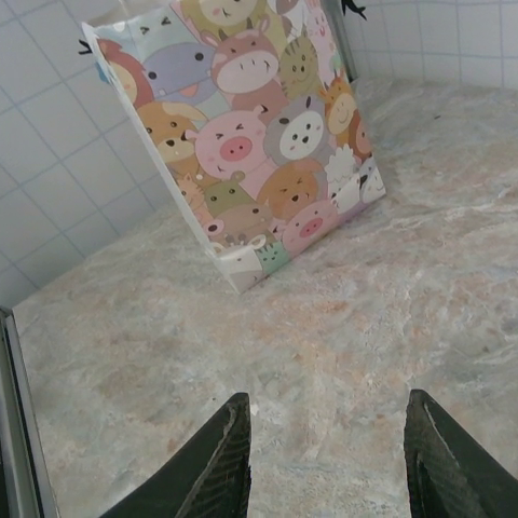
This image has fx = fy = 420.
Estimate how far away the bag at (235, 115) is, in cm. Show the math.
Actual size ≈ 18.9 cm
Endpoints: (154, 161), (339, 58)
Size in the image = sqrt((339 - 154)^2 + (161 - 58)^2) = 212 px
Depth = focal length * actual size / size in the image = 420 * 18.9 / 212 = 37.4 cm
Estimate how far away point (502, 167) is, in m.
0.469
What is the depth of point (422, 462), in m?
0.080
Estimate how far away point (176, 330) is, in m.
0.443
